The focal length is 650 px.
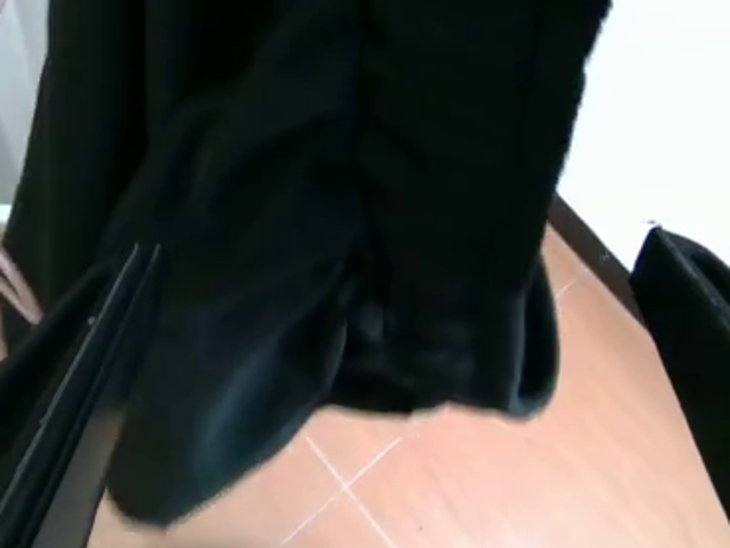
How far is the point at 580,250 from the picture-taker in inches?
63.72

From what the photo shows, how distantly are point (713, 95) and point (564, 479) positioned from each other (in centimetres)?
80.9

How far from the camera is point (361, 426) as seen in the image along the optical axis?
4.242 ft

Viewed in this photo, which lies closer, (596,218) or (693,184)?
(693,184)

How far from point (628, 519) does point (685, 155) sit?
2.506 feet

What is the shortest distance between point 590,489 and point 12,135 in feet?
4.286

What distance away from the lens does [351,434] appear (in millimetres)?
1291

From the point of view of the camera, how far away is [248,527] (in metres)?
1.157

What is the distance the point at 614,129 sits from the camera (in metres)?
1.385

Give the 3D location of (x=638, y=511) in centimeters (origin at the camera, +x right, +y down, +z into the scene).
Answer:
(58.6, 51.0, 139.7)

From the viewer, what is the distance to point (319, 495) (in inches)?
47.99

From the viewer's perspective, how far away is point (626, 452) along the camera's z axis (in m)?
1.453

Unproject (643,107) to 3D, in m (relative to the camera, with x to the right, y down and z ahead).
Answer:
(0.556, -0.332, 1.315)

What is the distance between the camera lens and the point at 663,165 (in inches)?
53.07

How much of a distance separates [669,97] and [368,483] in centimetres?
94.1

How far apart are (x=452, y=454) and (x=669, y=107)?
2.639 feet

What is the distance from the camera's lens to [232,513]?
1.157 m

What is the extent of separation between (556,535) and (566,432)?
0.220 m

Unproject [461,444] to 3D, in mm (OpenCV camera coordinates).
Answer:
(201, 352, 1350)
